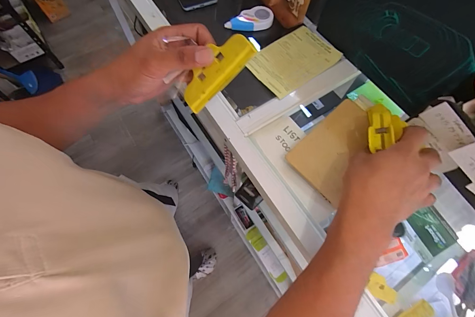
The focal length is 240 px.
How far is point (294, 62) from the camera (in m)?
0.43
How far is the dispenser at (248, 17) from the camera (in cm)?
46.4
